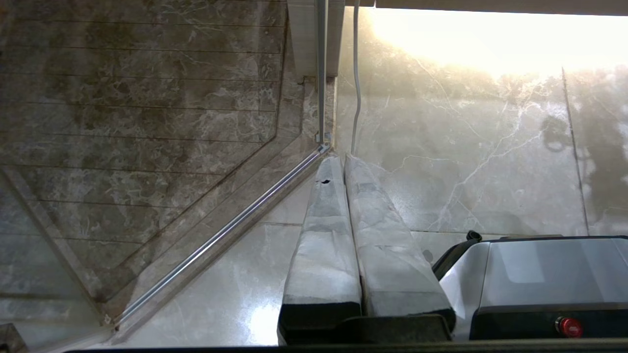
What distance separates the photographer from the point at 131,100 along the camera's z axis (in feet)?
2.374

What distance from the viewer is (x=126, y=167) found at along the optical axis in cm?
68.1

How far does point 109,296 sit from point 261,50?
2.028 feet

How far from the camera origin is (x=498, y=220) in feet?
2.223

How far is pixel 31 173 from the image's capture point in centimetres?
68.0

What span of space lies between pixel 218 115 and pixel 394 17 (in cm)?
47.5

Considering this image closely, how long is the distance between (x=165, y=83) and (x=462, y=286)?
0.725m

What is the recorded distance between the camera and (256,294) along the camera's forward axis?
639mm

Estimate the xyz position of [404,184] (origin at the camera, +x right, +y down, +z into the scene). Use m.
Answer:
(0.200, 0.010, 0.695)

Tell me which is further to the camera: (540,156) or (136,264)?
(540,156)

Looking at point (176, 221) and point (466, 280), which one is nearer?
point (466, 280)

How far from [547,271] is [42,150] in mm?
966

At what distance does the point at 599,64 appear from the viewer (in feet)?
2.537

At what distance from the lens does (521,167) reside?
0.705m

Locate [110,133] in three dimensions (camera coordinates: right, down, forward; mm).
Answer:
(-446, -103, 701)

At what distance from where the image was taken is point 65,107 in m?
0.718

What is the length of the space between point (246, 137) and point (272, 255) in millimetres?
262

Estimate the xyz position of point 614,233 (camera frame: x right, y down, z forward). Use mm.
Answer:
(646, 115, 677)

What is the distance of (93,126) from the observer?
0.705 m

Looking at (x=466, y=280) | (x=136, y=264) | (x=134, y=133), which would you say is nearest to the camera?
(x=466, y=280)

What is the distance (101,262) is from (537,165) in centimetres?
94.7

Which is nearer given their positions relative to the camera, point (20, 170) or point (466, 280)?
point (466, 280)

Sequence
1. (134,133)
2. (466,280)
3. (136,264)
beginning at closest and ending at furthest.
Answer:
(466,280), (136,264), (134,133)
